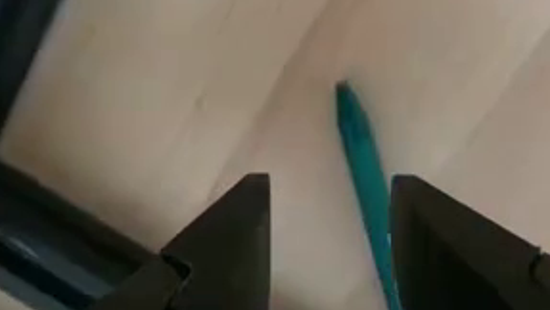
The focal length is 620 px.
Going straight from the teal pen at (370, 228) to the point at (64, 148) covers 8.1 cm.
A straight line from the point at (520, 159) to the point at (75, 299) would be 11.6 cm long.
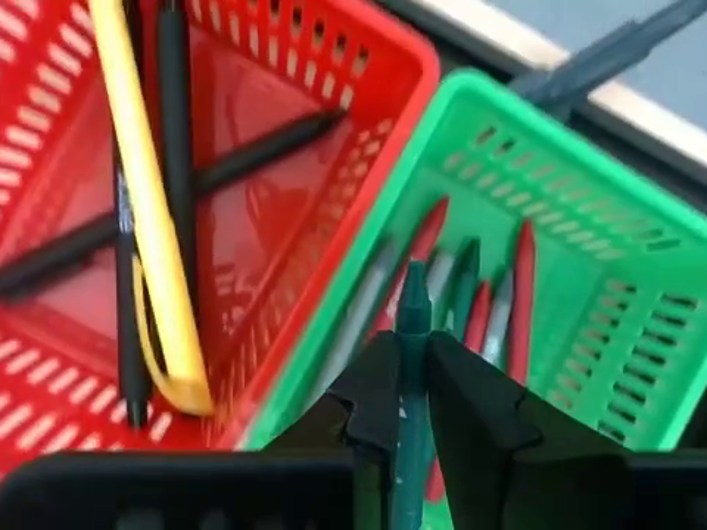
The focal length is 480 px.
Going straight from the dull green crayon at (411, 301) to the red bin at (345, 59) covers 8.3 cm.
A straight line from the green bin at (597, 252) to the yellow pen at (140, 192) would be 16.5 cm long.
